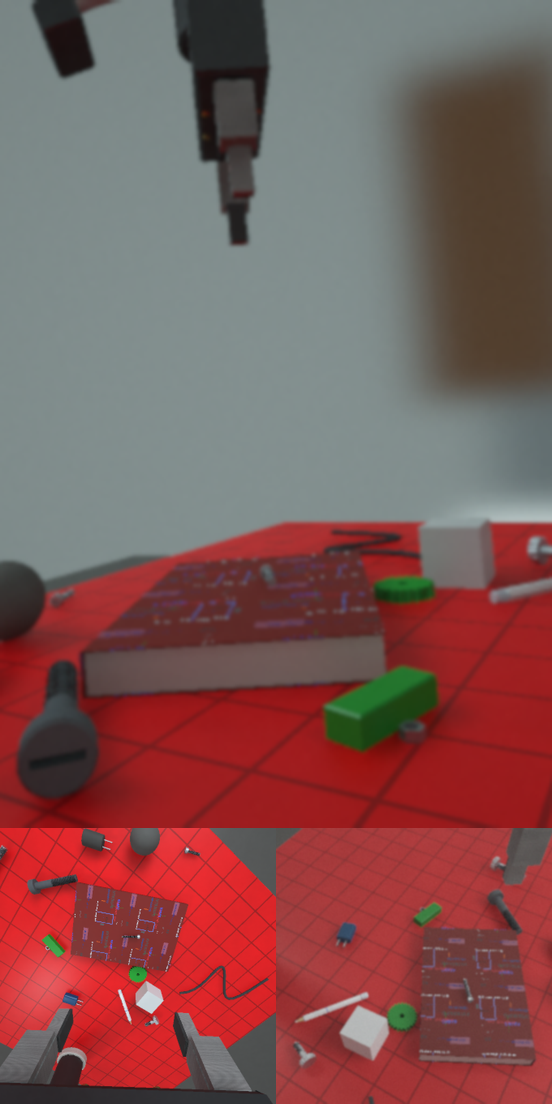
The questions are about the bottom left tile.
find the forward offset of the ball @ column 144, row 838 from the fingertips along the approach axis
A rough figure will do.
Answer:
About 23 centimeters.
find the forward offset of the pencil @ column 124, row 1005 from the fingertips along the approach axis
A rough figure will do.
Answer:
About 29 centimeters.
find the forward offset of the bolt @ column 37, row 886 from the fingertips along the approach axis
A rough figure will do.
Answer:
About 27 centimeters.
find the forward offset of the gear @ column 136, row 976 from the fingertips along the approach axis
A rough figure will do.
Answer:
About 28 centimeters.
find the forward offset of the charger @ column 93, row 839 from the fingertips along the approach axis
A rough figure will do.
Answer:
About 26 centimeters.
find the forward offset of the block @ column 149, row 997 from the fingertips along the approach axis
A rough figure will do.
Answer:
About 25 centimeters.
